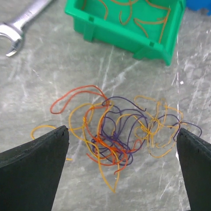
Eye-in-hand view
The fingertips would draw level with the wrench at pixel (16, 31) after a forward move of 19.0 centimetres.
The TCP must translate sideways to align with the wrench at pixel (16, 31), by 17.0 centimetres left.
